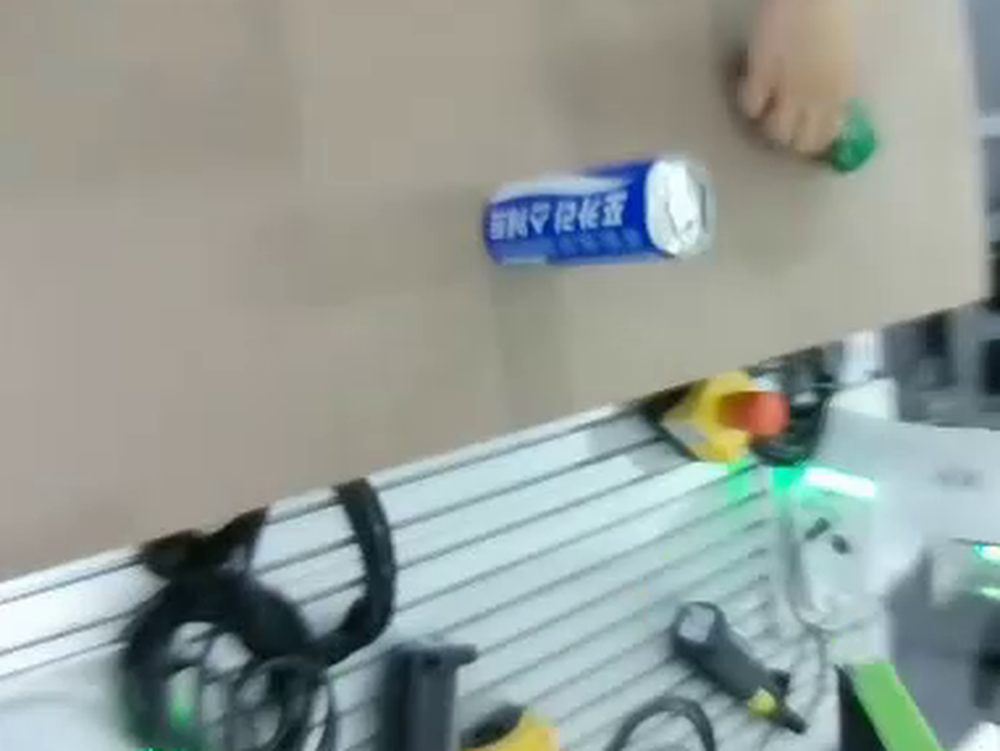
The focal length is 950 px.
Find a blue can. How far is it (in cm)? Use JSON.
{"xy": [599, 214], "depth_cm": 46.7}
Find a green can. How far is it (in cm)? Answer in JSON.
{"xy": [846, 143], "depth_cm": 70.5}
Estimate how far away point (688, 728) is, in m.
0.880
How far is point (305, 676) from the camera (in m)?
0.599
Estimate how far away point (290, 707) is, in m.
0.582
